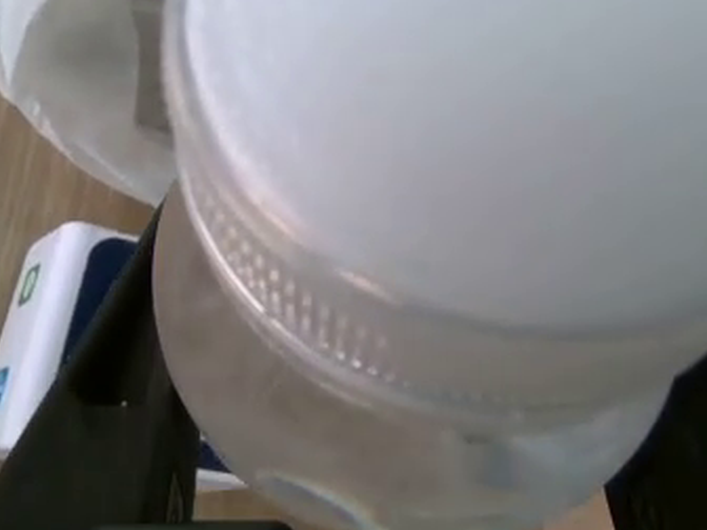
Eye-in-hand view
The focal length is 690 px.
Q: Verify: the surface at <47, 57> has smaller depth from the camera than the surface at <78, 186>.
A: yes
